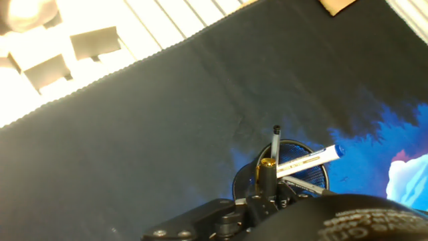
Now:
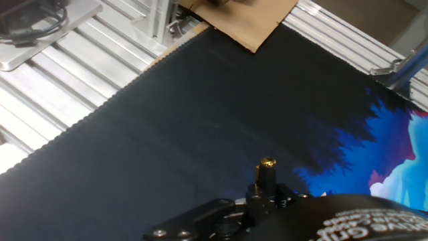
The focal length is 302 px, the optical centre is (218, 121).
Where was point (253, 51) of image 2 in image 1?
[333, 14]
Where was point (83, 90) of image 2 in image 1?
[179, 20]
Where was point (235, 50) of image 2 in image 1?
[315, 9]
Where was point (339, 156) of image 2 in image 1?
[375, 129]
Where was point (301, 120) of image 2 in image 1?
[353, 89]
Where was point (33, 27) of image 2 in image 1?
out of view
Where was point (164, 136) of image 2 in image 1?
[230, 72]
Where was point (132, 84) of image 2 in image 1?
[216, 23]
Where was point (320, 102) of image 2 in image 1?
[379, 77]
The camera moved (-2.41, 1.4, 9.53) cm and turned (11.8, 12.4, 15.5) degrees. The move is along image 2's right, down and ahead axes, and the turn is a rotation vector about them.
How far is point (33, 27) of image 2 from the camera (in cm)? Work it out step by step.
Match in image 1: out of view, so can't triangulate
Depth ≈ 41.3 cm
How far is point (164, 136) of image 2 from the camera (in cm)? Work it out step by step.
Match in image 1: (230, 72)
Lens distortion: small
With the camera's turn undone = (230, 72) rotated by (-11.8, -12.4, -15.5) degrees = (160, 141)
Shift in y = 141 - 136 = 5 px, too small to triangulate
Depth ≈ 38.9 cm
